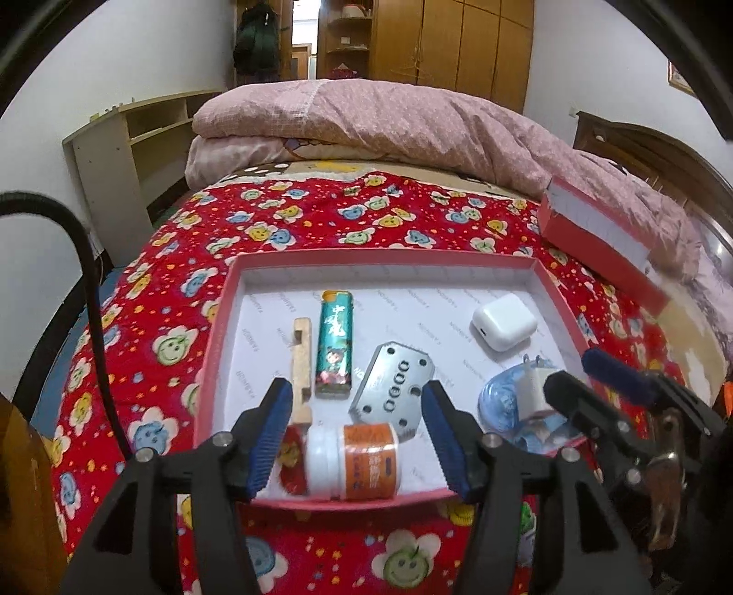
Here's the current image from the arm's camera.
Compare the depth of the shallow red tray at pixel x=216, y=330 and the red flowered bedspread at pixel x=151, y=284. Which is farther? red flowered bedspread
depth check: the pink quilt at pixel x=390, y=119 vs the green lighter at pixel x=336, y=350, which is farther pink quilt
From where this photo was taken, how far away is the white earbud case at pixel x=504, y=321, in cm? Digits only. 19.5
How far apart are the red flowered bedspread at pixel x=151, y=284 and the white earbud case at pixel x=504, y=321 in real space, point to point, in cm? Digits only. 32.7
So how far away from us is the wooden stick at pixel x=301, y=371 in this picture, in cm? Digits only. 17.2
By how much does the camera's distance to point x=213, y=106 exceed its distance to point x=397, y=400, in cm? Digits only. 32.5
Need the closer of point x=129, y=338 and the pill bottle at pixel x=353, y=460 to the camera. pill bottle at pixel x=353, y=460
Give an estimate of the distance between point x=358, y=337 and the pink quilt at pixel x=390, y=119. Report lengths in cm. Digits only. 58.2
